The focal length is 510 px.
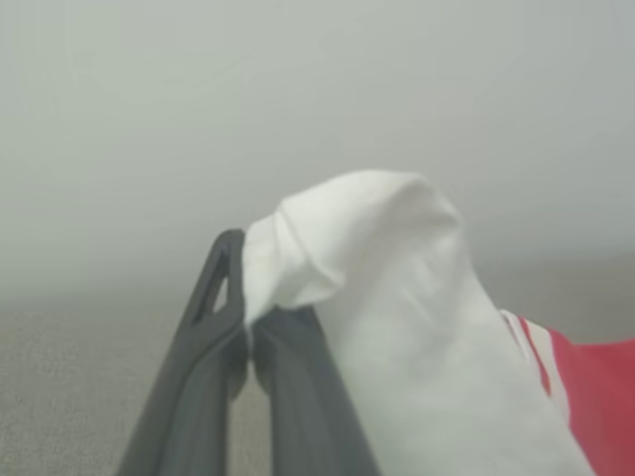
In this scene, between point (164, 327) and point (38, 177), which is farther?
point (38, 177)

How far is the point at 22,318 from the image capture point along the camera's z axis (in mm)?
418

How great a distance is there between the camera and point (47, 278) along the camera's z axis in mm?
570

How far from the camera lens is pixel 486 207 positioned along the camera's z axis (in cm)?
67.0

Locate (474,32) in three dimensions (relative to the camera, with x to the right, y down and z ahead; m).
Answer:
(0.171, -0.224, 0.549)

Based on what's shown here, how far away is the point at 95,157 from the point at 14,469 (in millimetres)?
325

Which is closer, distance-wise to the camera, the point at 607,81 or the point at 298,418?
the point at 298,418

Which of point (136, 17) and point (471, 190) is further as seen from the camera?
point (471, 190)

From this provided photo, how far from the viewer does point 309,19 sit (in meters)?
0.498

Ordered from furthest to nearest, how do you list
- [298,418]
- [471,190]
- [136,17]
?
1. [471,190]
2. [136,17]
3. [298,418]

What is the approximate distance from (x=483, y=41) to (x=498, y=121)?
0.101 metres

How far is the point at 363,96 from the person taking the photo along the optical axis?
21.77 inches

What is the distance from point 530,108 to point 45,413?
588 millimetres

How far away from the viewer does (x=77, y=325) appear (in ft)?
1.342

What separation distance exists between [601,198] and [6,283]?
771mm

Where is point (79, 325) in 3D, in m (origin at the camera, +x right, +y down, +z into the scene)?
(-0.198, 0.073, 0.409)

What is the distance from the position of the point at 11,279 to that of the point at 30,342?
21.9cm

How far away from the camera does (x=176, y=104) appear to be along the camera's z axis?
0.508 m

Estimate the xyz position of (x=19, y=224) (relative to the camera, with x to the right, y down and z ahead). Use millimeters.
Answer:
(-330, -14, 530)

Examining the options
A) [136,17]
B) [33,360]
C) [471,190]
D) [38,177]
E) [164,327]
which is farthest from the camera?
[471,190]

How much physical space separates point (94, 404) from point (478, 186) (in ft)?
1.662

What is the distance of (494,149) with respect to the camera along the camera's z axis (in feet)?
2.066

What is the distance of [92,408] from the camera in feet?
1.077
